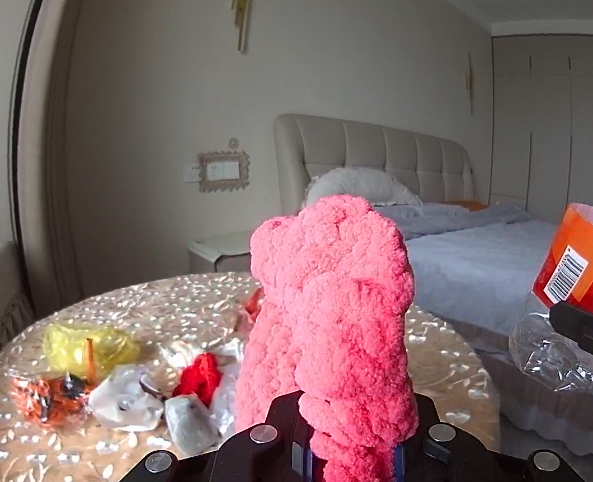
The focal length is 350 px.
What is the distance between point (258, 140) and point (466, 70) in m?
2.29

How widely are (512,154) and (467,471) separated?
3.82 metres

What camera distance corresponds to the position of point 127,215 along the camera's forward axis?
1455mm

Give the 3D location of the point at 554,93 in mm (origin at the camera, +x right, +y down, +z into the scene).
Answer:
(2460, -1610, 2505)

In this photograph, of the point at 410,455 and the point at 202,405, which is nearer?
the point at 410,455

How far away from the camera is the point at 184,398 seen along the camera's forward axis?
27.4 centimetres

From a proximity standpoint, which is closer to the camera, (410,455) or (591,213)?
(410,455)

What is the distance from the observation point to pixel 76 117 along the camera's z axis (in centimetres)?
122.4

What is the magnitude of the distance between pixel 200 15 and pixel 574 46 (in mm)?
3353

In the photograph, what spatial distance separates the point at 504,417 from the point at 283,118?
169.6 cm

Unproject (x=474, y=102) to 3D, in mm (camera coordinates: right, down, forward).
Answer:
(1665, -1425, 2863)

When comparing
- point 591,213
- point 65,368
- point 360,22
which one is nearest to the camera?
point 591,213

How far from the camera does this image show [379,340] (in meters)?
0.07

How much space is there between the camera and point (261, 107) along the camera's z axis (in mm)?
1739

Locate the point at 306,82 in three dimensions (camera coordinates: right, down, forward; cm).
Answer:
(2.9, -91.9, 185.2)

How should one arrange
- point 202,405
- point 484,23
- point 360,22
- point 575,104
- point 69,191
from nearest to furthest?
1. point 202,405
2. point 69,191
3. point 360,22
4. point 575,104
5. point 484,23

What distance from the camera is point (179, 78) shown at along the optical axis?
4.818 feet

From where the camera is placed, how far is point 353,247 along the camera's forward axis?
0.09 m

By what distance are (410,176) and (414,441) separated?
94.82 inches

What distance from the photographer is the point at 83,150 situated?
127.5cm

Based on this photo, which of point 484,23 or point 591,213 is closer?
point 591,213

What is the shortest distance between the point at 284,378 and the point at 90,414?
1.101 feet

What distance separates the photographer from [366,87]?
2.09 meters
